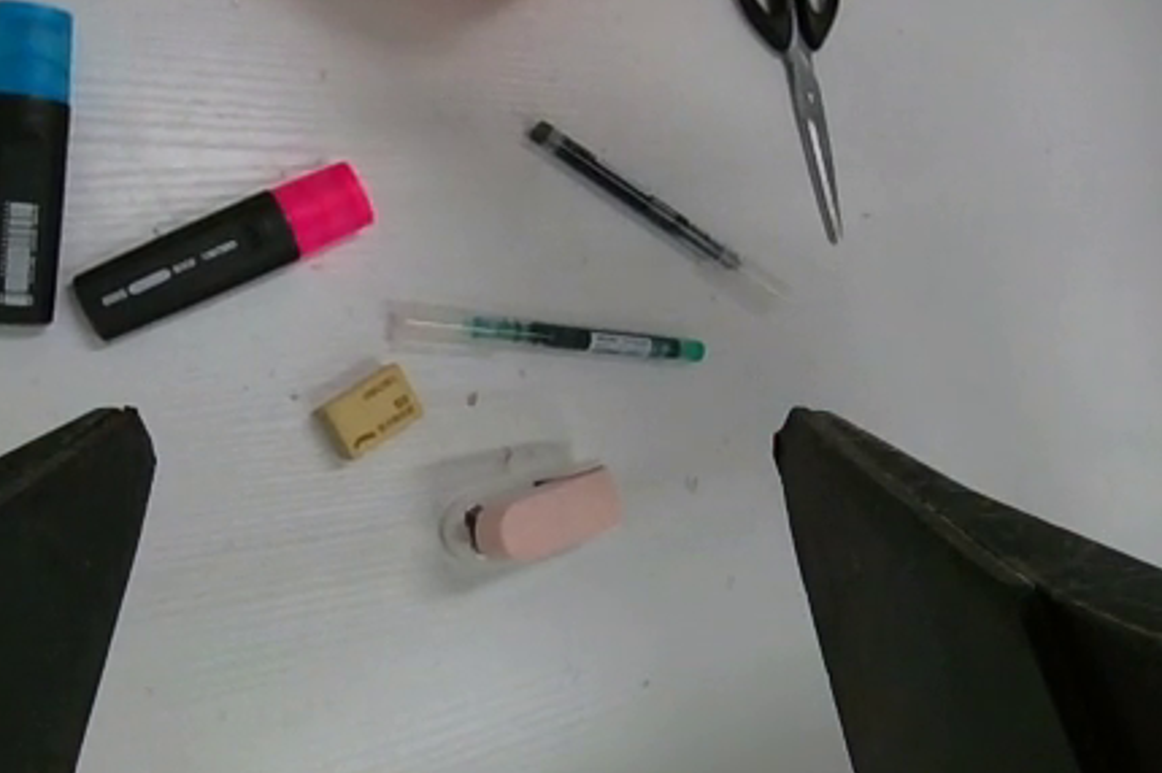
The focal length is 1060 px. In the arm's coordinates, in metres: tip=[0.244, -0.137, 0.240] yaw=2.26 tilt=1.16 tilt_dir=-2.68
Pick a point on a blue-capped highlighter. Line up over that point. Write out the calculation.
Blue-capped highlighter: pixel (25, 71)
Where the gripper would land: (172, 496)
Gap right in the image ≈ -0.057 m
Gap up in the image ≈ 0.131 m
Image right, in the arm's axes = (cos(yaw), sin(yaw)) = (cos(2.26), sin(2.26)) = (-0.636, 0.772)
Image up, in the arm's axes = (-sin(yaw), cos(yaw)) = (-0.772, -0.636)
Move = gap right × image right + gap up × image up = -0.057 × (-0.636, 0.772) + 0.131 × (-0.772, -0.636) = (-0.065, -0.127) m
New position = tip + move = (0.244, -0.137) + (-0.065, -0.127) = (0.179, -0.264) m
Length of the move = √((-0.065)² + (-0.127)²) = 0.143 m
Lined up to begin with (within 0.02 m)? 0.143 ≥ 0.02, so no
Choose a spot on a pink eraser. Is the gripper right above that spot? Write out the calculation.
Pink eraser: pixel (555, 517)
Where the gripper would land: (172, 496)
Gap right in the image ≈ 0.127 m
Gap up in the image ≈ -0.008 m
Image right, in the arm's axes = (cos(yaw), sin(yaw)) = (cos(2.26), sin(2.26)) = (-0.636, 0.772)
Image up, in the arm's axes = (-sin(yaw), cos(yaw)) = (-0.772, -0.636)
Move = gap right × image right + gap up × image up = 0.127 × (-0.636, 0.772) + (-0.008) × (-0.772, -0.636) = (-0.075, 0.103) m
New position = tip + move = (0.244, -0.137) + (-0.075, 0.103) = (0.169, -0.034) m
Length of the move = √((-0.075)² + 0.103²) = 0.127 m
Lined up (within 0.02 m)? 0.127 ≥ 0.02, so no
